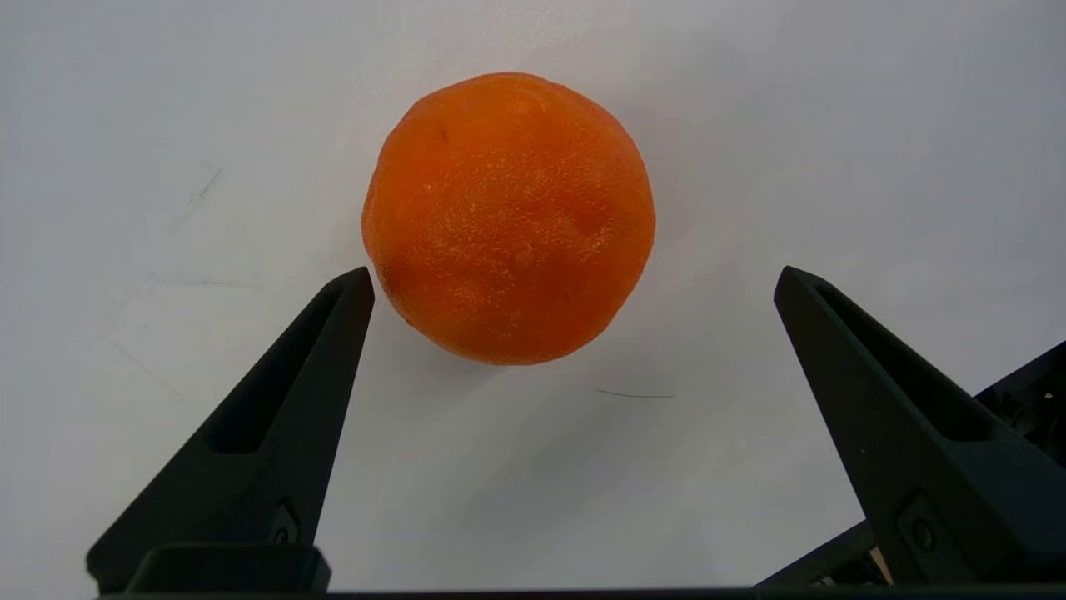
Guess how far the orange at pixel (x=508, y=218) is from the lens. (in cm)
11.1 centimetres
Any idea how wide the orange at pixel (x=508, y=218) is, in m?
0.066 metres
